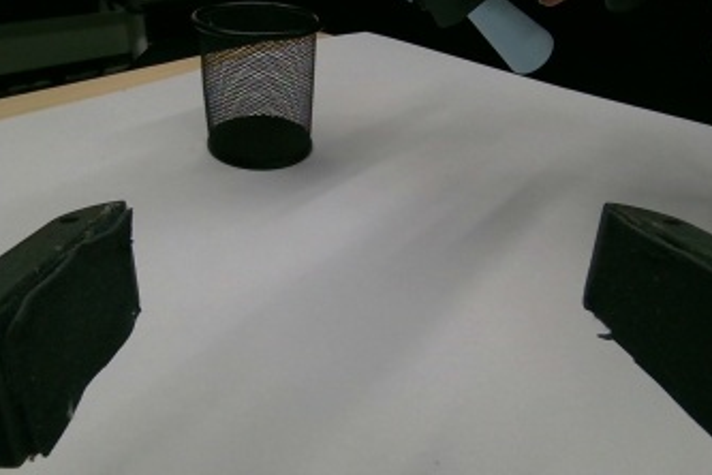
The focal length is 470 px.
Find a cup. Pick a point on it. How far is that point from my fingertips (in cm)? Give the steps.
Where the fingertips would meet: at (370, 249), depth ≈ 11.4 cm
Cup: at (257, 35), depth ≈ 28.5 cm
Forward = object depth − fingertip depth = 28.5 − 11.4 = 17.1 cm
Right of the fingertips ≈ -5.5 cm
Down from the fingertips ≈ -12.0 cm
Total distance = √(forward² + right² + down²) = √(17.1² + (-5.5)² + (-12.0)²) = 21.6 cm
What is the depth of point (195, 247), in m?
0.269
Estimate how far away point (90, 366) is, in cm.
7.4
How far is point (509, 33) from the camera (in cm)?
28.6
